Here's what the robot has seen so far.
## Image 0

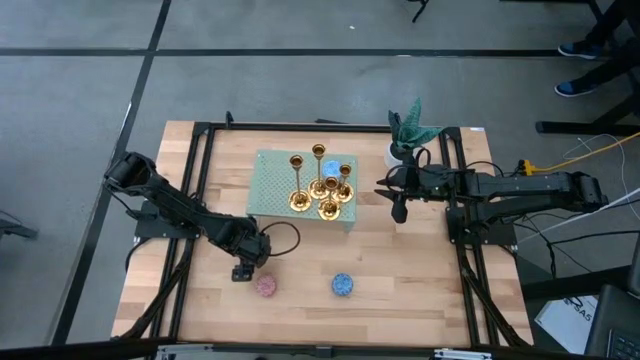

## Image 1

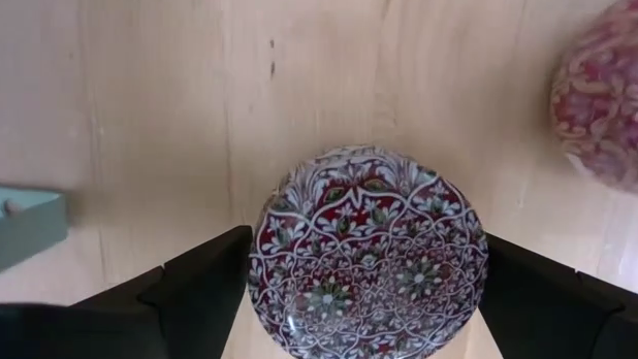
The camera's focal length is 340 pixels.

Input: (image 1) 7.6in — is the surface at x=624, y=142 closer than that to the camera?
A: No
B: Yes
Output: B
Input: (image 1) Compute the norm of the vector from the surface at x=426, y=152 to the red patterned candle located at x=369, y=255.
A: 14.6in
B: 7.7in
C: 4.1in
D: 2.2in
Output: D
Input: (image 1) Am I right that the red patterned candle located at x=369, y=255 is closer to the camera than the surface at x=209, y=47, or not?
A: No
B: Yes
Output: B
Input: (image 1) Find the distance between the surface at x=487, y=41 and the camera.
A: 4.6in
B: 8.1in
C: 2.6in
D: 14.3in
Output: A
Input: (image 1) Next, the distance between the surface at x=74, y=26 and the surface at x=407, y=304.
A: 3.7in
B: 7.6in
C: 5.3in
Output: C
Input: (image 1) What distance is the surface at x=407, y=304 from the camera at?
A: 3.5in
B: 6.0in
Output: A
